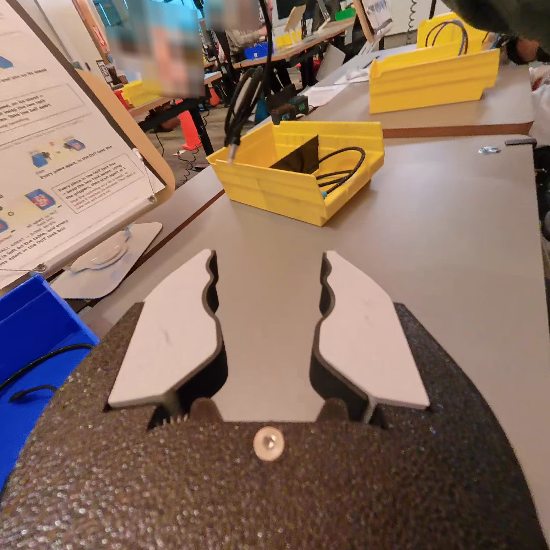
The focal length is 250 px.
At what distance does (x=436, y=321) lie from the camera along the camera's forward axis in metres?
0.285

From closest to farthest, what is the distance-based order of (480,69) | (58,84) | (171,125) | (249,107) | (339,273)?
(339,273), (249,107), (58,84), (480,69), (171,125)

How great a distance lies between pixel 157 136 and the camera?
167.61 inches

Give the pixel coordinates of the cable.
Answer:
(247, 98)

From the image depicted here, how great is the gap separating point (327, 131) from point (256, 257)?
326 millimetres

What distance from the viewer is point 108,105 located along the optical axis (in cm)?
41.5

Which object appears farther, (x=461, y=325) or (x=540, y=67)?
(x=540, y=67)

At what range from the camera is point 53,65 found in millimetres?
372

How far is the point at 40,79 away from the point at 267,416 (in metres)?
0.565

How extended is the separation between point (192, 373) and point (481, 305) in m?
0.337

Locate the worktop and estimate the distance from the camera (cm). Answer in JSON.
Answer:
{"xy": [424, 233], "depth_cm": 38.4}

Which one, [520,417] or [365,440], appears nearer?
[365,440]

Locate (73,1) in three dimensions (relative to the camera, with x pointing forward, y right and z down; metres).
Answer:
(4.557, -3.791, -5.141)

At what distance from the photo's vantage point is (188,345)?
7.3cm

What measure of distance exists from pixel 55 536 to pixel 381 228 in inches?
17.49

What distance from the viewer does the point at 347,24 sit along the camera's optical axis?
3.417m

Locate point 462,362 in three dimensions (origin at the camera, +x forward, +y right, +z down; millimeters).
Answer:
(251, 185, 87)

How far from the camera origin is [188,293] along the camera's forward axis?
93 mm

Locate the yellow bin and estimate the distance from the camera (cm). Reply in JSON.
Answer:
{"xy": [276, 188], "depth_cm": 44.6}

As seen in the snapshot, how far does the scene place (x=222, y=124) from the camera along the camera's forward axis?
385.6 centimetres
